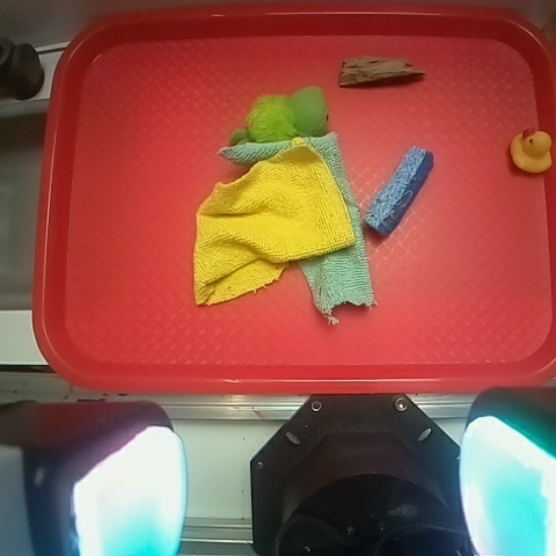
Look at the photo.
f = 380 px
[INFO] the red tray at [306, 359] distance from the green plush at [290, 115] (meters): 0.18
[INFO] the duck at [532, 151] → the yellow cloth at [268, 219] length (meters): 0.20
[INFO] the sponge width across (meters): 0.02
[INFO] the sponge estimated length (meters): 0.07
